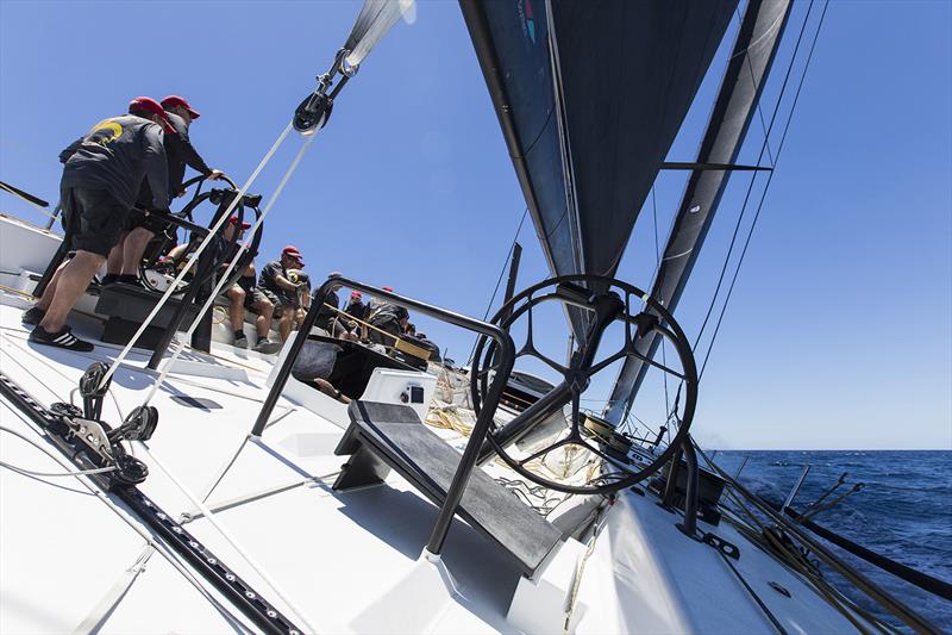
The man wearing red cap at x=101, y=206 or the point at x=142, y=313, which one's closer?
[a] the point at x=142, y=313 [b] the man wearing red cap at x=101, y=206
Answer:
[b] the man wearing red cap at x=101, y=206
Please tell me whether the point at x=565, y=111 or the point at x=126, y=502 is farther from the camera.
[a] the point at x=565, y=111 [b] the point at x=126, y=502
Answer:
[a] the point at x=565, y=111
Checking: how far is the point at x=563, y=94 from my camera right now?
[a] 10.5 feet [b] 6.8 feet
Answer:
[a] 10.5 feet
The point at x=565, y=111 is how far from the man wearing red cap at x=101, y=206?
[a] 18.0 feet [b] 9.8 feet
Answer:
[b] 9.8 feet
